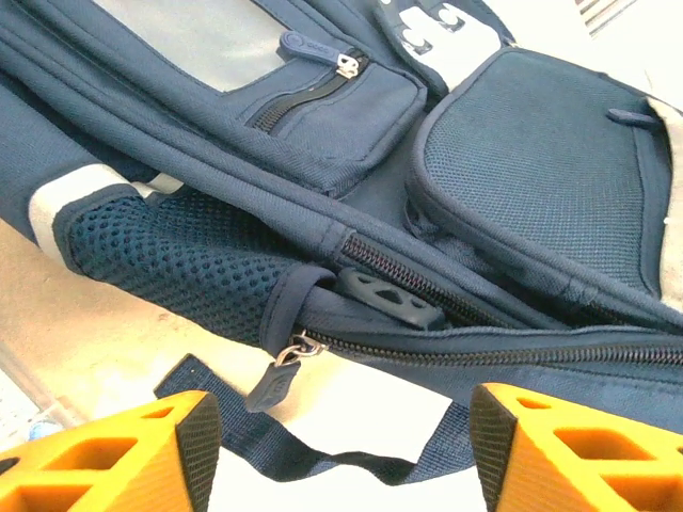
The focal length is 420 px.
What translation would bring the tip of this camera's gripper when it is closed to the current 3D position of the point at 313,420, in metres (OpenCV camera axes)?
(-0.015, 0.055, 0.134)

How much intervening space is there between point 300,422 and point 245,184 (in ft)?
0.460

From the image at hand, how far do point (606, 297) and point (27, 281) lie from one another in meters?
0.226

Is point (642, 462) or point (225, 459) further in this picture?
point (225, 459)

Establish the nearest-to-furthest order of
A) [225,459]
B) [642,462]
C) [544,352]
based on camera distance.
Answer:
[642,462]
[544,352]
[225,459]

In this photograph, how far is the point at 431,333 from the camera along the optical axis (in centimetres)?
11.5

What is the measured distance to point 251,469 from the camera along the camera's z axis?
0.205 m

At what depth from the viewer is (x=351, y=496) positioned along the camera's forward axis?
8.88 inches

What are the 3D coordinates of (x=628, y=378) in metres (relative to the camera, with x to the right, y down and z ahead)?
(0.087, 0.037, 0.124)

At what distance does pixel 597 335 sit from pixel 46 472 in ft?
0.437

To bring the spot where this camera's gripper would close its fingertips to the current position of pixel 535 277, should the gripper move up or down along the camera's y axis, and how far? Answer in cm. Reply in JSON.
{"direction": "up", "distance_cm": 2.8}

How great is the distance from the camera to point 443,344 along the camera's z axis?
0.115 meters

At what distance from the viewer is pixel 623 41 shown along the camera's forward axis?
675 millimetres

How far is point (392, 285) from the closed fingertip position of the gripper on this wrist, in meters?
0.044

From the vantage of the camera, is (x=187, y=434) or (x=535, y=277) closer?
(x=187, y=434)

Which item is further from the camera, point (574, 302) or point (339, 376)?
point (339, 376)

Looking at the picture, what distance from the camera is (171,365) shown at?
0.201 meters

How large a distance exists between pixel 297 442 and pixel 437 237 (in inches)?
5.13

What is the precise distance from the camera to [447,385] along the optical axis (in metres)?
0.124

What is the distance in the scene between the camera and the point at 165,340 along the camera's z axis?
0.203 metres

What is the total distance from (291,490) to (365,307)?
143 mm

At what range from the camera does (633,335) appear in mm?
122

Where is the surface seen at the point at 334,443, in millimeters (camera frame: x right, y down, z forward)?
(-2, 103, 229)

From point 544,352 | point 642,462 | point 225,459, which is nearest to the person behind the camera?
point 642,462

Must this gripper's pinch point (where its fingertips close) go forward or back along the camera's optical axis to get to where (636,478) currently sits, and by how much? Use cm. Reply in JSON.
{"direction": "back", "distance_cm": 3.5}

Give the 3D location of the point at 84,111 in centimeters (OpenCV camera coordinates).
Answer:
(-9.3, -5.3, 15.2)

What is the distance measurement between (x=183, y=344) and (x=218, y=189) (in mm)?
101
